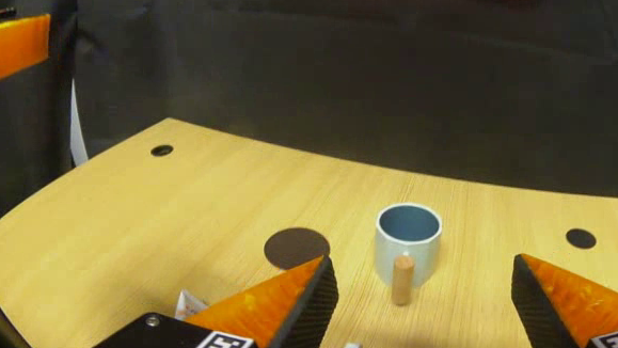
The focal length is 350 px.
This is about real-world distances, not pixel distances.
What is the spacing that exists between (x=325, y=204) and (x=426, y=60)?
0.299 metres

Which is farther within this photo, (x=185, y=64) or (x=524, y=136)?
(x=185, y=64)

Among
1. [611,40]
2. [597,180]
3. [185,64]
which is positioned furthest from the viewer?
[185,64]

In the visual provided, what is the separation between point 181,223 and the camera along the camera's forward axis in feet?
1.657

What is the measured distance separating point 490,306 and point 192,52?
745 millimetres

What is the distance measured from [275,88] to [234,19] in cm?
17.1

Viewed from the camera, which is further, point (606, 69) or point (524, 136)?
point (524, 136)

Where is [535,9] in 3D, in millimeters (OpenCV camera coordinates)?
(287, -244, 326)

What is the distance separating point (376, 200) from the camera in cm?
54.5

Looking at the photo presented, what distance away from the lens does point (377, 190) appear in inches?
22.43

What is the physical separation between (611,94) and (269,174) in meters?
0.604

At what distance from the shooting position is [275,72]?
24.23 inches

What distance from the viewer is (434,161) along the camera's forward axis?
0.580 metres

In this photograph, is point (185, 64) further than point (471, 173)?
Yes

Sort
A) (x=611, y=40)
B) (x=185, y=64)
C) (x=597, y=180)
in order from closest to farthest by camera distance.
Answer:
(x=611, y=40) → (x=597, y=180) → (x=185, y=64)

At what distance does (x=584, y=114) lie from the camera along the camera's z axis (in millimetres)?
389

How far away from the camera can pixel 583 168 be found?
1.455 feet

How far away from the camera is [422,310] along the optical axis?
1.116 ft

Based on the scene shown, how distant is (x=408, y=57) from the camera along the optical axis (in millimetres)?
471

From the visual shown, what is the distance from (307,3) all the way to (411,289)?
48.4 cm

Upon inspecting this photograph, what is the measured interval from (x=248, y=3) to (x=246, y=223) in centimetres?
41.8

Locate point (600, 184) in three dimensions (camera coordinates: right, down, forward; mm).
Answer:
(497, 45, 441)

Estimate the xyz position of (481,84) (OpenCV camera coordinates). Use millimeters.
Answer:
(254, -148, 445)
